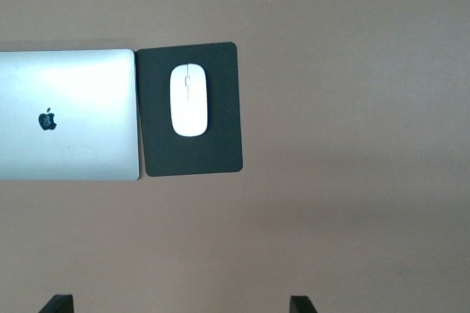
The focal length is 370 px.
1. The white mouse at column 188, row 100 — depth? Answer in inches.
23.2
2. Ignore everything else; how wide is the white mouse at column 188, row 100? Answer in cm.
5.9
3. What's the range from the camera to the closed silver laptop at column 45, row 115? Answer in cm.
60.4
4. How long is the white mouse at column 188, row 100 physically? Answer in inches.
4.5
